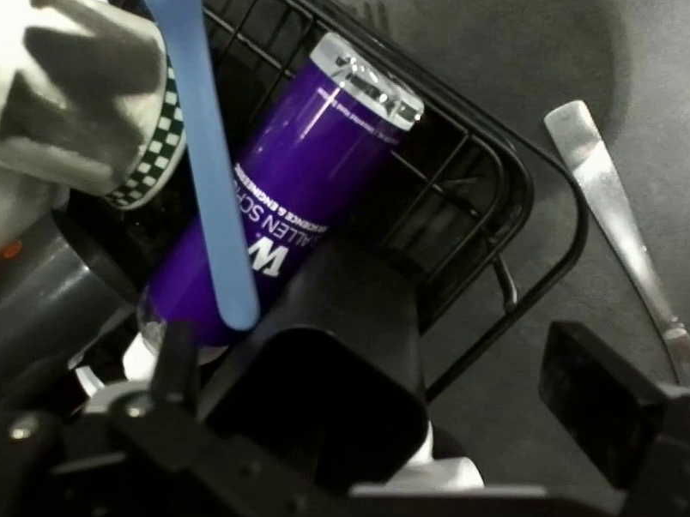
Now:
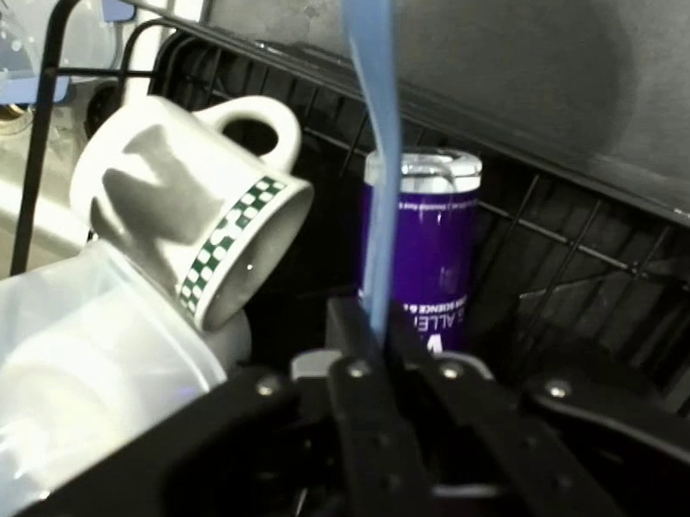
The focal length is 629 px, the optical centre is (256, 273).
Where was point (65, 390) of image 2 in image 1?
out of view
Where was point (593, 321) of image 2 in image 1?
[391, 233]
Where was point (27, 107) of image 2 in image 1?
out of view
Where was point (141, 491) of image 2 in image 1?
on the gripper
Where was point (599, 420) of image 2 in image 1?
on the gripper
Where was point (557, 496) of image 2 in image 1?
on the gripper
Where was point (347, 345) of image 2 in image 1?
on the gripper
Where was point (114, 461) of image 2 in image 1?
on the gripper
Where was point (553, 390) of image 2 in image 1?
on the gripper
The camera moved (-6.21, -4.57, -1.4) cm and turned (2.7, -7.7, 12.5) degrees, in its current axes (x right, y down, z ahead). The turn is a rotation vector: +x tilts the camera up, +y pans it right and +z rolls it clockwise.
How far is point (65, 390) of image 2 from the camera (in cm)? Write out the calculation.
Same point in image 1: out of view, so can't triangulate
Depth by eye ≈ 25.1 cm
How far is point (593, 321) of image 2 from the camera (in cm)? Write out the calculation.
Same point in image 1: (391, 233)
Lens distortion: small
Corrected for the turn = (391, 233) rotated by (-2.7, 7.7, -12.5) degrees = (472, 223)
Shift in x = 472 - 593 = -121 px
Pixels from centre = 472 - 256 = 216 px
Depth = (focal length * move right - pixels from centre * move ahead) / shift = (629 * (-6.21) - 216 * (-1.4)) / (-121) = (-3906.09 - (-302.4)) / (-121) = -3603.69 / (-121) = 29.8 cm
